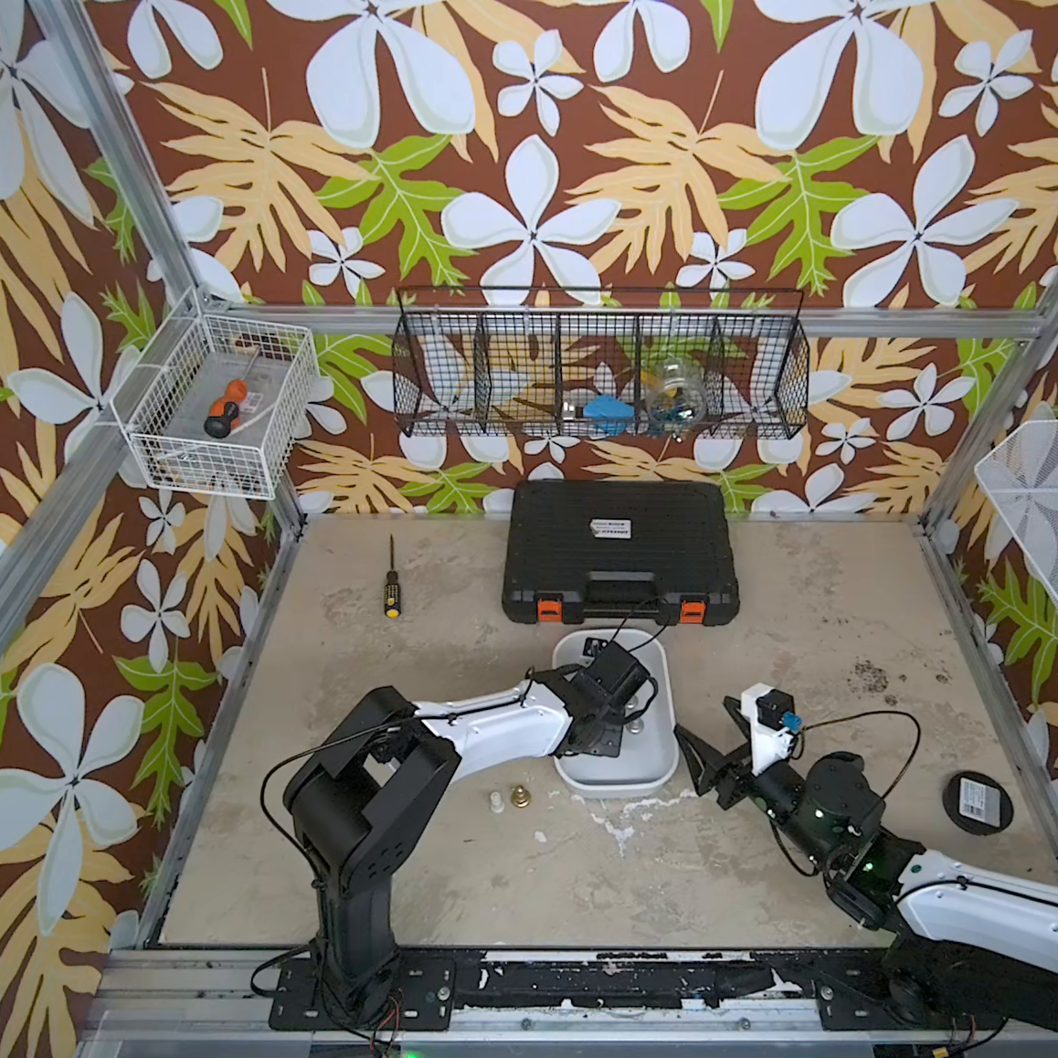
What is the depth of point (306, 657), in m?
1.052
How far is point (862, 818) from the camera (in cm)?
59.9
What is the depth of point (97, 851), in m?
0.756
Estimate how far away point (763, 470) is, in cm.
119.7
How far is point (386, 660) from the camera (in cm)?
104.8
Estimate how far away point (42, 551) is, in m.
0.641
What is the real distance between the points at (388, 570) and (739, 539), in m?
0.619
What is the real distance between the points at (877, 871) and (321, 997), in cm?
57.9
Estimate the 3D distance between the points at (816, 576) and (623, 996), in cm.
71.4
